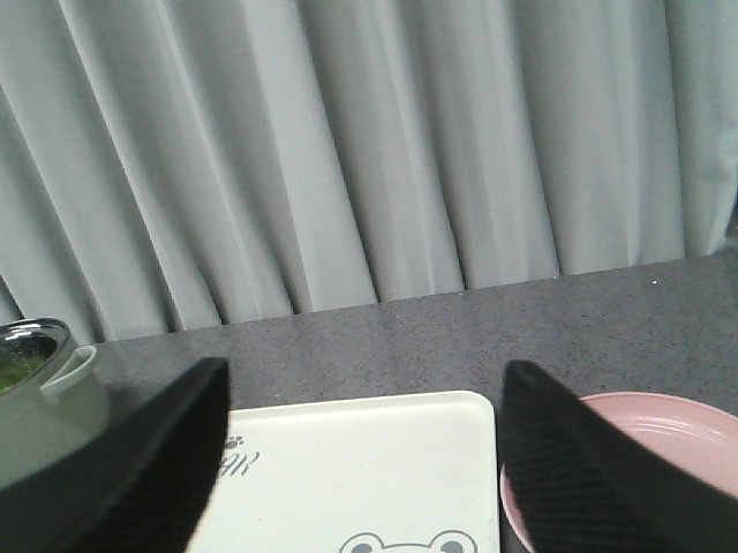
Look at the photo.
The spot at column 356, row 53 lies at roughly 71 centimeters from the camera.
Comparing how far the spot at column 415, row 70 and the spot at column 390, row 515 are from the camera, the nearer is the spot at column 390, row 515.
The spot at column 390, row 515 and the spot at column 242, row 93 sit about 55 centimeters from each other.
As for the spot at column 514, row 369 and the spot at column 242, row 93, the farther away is the spot at column 242, row 93.
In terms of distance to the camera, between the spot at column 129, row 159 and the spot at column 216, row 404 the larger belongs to the spot at column 129, row 159.
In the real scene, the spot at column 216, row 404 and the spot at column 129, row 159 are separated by 75 centimeters, point to point.
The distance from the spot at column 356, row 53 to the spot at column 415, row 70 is 8 centimeters.
